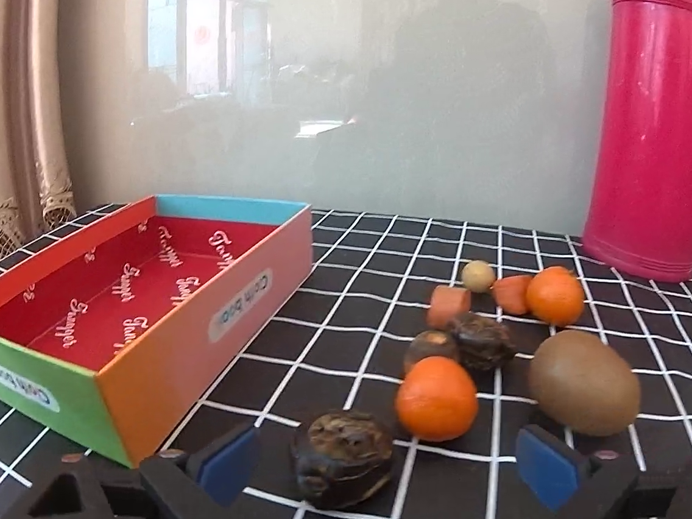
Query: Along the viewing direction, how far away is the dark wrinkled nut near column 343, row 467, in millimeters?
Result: 171 mm
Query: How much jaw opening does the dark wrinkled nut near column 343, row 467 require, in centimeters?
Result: 4.1 cm
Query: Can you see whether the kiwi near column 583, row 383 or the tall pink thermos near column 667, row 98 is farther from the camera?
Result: the tall pink thermos
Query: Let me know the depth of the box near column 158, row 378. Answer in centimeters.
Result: 19.3 cm
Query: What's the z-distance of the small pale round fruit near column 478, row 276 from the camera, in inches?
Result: 13.5 in
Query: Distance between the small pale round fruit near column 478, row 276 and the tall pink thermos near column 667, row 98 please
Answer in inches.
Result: 10.2 in
